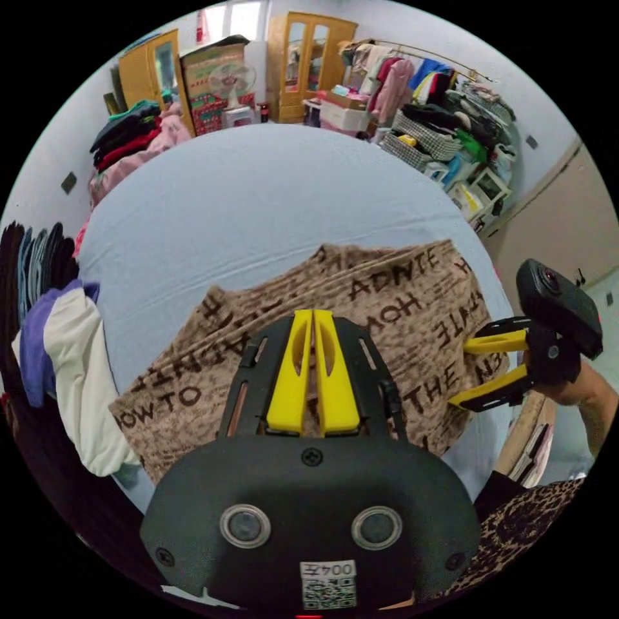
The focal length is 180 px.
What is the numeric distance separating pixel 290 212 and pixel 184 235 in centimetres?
19.8

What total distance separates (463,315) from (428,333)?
3.54 inches

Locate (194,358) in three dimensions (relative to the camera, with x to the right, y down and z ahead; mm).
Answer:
(-150, 55, 201)

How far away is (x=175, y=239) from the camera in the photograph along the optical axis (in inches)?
10.19

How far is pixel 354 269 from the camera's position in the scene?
10.15 inches

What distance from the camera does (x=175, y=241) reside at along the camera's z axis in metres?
0.258

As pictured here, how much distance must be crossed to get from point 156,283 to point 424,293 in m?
0.441

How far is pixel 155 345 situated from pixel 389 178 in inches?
23.58

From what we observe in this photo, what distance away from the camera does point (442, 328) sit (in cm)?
23.9

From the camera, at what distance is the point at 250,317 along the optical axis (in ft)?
0.732

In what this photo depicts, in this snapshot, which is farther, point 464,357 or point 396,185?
point 396,185

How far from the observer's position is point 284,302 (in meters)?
0.236

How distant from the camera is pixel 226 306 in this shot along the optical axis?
0.225m

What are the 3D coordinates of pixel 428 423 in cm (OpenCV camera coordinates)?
(16.0, 14.6, 19.1)

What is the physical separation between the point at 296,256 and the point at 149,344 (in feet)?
0.888

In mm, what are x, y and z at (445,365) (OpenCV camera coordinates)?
(204, 76, 225)

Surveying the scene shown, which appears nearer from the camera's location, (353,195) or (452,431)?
(452,431)

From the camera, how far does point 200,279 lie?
0.246m

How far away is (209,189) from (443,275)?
49.1 cm

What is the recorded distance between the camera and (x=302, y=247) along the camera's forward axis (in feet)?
0.895
